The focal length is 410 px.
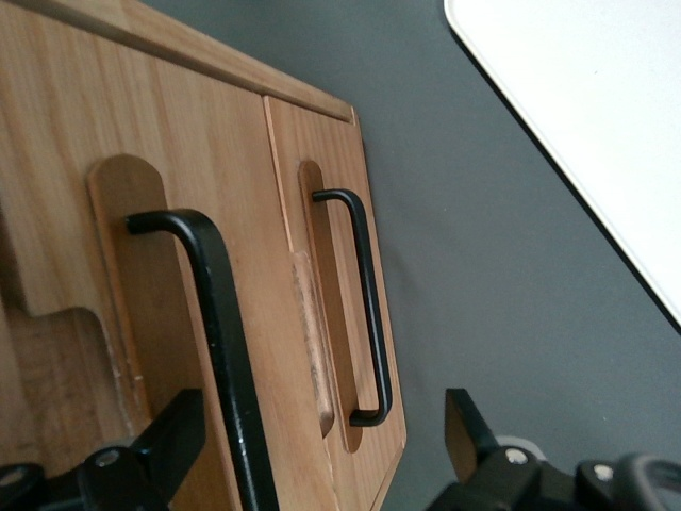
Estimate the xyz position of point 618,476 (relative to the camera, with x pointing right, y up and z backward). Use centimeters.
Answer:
(5.8, -4.7, -8.7)

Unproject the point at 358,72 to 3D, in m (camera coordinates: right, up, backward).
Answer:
(0.012, 0.172, -0.382)

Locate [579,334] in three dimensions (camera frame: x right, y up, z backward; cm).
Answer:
(20.5, -6.9, -35.6)

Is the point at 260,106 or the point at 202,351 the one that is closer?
the point at 202,351

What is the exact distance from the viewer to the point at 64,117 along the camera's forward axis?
0.412 feet

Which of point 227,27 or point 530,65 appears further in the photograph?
point 227,27

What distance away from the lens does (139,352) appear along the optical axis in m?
0.138

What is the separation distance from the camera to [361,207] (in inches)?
11.19

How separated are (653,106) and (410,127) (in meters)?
0.186

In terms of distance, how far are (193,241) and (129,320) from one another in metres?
0.037

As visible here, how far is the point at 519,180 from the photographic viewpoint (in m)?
0.350

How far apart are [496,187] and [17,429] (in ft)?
1.146

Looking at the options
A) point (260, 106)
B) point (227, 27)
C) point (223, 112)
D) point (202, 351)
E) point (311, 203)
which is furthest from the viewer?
point (227, 27)

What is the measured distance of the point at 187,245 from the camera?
0.129 metres

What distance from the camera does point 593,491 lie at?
8.5 centimetres

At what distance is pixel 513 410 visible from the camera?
390mm

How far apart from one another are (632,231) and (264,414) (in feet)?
1.024

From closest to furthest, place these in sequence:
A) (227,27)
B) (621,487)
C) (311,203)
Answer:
(621,487) < (311,203) < (227,27)

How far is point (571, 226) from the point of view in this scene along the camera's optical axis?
342mm

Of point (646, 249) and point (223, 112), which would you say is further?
point (646, 249)

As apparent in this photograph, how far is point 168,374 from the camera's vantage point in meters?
0.147

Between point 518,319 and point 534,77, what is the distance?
8.19 inches
